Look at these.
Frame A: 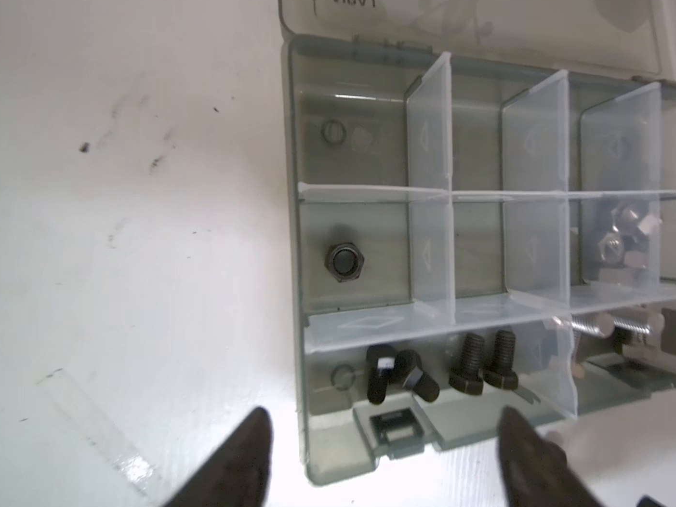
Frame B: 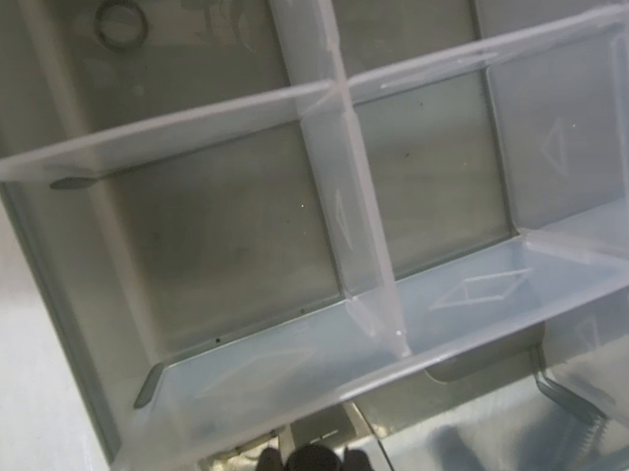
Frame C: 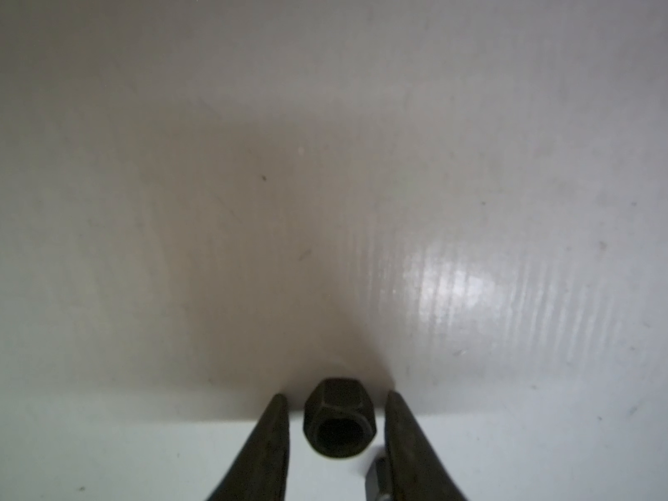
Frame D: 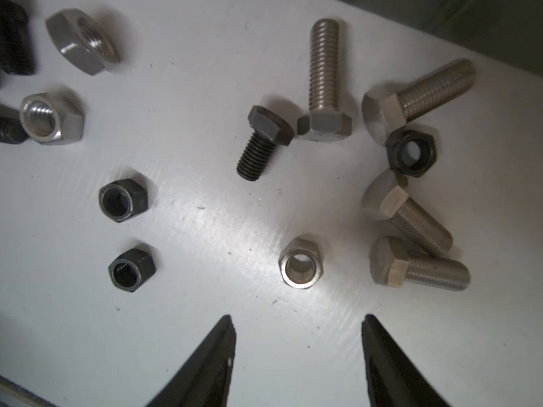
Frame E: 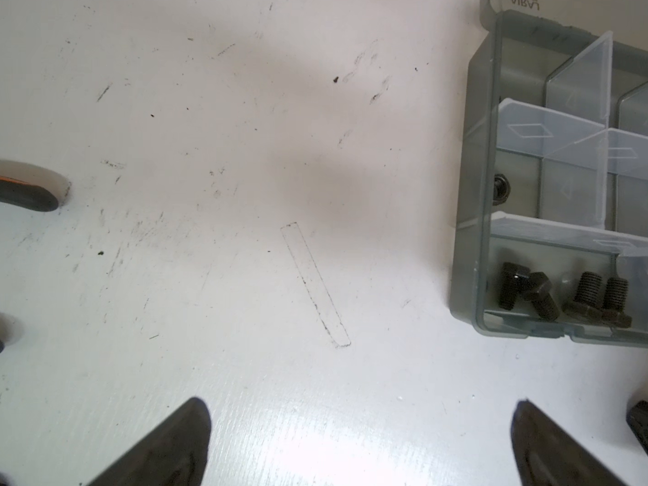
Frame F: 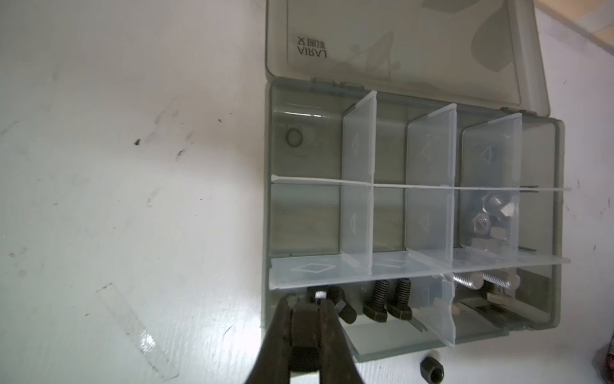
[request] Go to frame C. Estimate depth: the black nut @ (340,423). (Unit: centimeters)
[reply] 8.9 centimeters
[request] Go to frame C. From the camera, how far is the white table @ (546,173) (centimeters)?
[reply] 6.8 centimeters
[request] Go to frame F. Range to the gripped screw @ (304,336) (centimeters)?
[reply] 7.9 centimeters
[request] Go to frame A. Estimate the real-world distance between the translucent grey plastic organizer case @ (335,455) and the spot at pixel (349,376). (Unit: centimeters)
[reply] 4.4 centimeters
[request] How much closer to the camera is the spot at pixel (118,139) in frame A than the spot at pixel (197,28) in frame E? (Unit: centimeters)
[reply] 4.3 centimeters
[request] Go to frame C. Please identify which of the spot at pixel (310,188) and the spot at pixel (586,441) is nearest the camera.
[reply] the spot at pixel (310,188)
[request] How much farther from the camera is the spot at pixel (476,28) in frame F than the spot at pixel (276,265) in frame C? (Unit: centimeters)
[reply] 16.9 centimeters
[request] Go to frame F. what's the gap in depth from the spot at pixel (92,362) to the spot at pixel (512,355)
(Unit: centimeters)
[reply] 10.6 centimeters
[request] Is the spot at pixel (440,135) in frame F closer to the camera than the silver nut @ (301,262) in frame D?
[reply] no
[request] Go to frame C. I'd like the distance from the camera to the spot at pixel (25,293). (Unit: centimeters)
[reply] 8.2 centimeters
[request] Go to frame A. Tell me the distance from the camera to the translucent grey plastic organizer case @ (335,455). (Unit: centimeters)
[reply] 17.3 centimeters
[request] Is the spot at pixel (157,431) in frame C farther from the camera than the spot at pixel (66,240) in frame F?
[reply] no
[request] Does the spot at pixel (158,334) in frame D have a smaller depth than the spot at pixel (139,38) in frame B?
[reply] no
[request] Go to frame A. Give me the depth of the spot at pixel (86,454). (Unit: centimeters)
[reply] 19.1 centimeters
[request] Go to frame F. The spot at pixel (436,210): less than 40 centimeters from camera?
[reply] yes
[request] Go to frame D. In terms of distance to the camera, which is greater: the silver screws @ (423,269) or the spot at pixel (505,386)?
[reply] the spot at pixel (505,386)
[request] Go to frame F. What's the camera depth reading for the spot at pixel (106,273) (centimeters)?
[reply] 16.5 centimeters
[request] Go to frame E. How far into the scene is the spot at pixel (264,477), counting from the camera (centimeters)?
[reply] 20.5 centimeters
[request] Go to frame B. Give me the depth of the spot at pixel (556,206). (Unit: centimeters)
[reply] 13.6 centimeters
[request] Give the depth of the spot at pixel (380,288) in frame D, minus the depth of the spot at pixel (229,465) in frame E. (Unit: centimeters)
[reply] -7.0 centimeters
